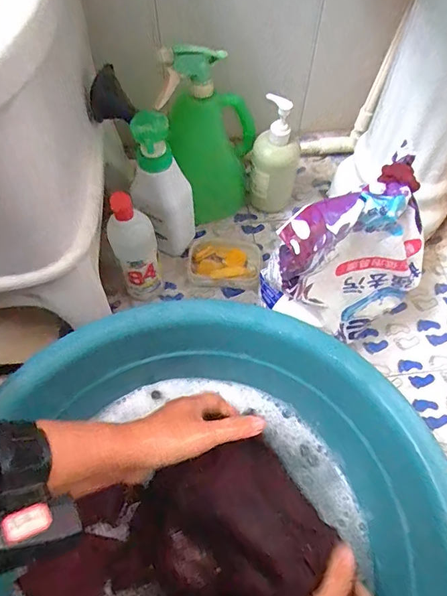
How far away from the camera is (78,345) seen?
0.467 meters

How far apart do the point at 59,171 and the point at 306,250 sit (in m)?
0.250

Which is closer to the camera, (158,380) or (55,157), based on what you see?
(55,157)

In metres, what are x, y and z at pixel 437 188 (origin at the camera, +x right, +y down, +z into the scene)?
(0.306, -0.157, 0.637)

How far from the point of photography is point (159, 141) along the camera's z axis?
54.8 cm

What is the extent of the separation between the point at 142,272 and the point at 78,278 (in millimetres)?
120

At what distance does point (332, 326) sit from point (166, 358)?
0.206 m

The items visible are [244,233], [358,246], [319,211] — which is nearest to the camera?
[319,211]

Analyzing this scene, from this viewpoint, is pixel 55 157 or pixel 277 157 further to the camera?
pixel 277 157

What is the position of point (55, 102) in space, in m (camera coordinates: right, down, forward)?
(-0.139, -0.161, 0.366)

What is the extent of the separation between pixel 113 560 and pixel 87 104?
1.688ft

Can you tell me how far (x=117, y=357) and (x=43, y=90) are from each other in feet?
0.907

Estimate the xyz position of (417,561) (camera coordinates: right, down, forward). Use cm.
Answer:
(18.7, 25.4, 41.8)

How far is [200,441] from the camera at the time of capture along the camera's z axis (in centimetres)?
38.1

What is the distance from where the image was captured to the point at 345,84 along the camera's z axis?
756 mm

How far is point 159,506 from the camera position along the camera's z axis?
0.491 m

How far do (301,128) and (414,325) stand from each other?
1.338 feet

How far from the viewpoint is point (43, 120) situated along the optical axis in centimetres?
35.3

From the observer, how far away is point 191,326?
1.596 feet

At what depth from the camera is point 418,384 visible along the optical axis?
2.071ft

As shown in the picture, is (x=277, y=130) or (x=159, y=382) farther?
(x=277, y=130)

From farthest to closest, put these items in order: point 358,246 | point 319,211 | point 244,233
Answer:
point 244,233, point 358,246, point 319,211

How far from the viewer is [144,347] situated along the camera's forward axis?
49.8 cm
